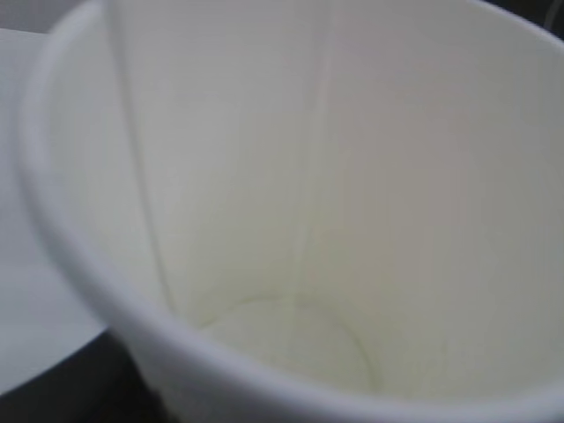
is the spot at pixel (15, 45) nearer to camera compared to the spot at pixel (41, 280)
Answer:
no
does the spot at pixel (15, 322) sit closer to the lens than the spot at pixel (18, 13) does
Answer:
yes
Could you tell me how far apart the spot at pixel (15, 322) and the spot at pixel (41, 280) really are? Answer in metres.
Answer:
0.023 m
